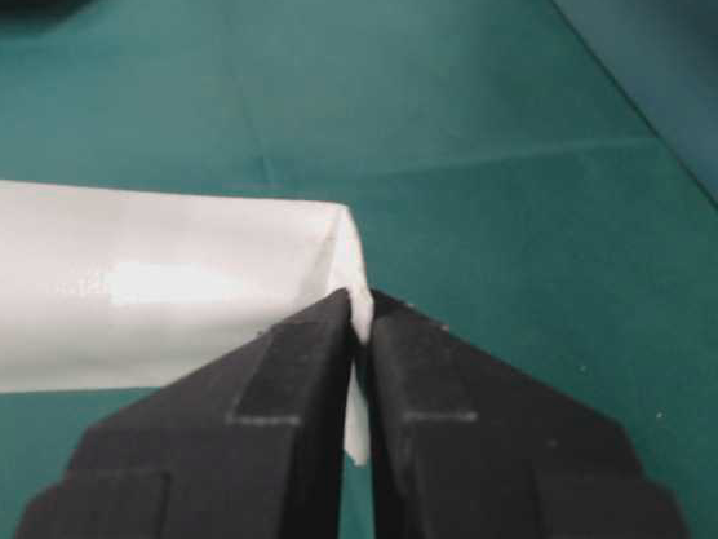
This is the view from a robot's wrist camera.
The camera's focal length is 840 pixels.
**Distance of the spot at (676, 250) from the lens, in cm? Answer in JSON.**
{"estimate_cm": 36.6}

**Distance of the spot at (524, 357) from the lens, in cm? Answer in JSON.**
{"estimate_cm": 31.4}

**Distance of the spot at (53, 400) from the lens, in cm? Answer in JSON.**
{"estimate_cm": 28.3}

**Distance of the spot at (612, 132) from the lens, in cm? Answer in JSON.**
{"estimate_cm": 43.1}

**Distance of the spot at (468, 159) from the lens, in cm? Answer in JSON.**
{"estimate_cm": 40.2}

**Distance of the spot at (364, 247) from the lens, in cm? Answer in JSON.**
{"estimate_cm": 35.0}

